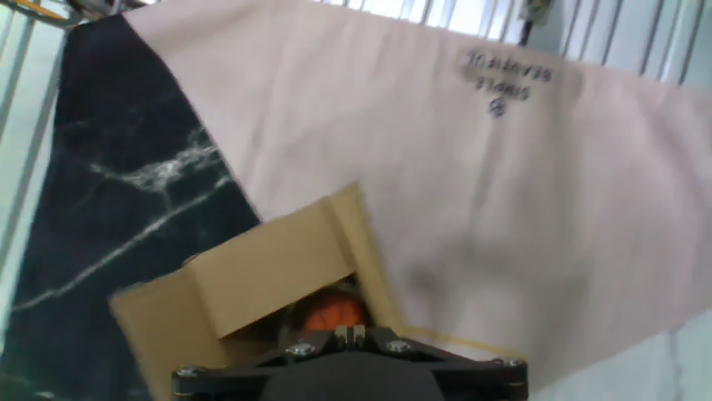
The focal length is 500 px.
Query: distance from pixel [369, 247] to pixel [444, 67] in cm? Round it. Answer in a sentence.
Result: They're about 25 centimeters apart.
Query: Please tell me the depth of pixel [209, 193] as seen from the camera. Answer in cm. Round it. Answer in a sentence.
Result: Its depth is about 49 centimeters.
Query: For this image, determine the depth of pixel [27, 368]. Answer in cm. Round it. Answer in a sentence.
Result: The depth is 49 centimeters.
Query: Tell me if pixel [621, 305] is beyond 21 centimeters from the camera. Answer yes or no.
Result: Yes.
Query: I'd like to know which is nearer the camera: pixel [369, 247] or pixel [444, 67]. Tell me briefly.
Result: Pixel [369, 247].
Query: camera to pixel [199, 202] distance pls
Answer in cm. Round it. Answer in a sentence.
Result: The depth is 49 centimeters.
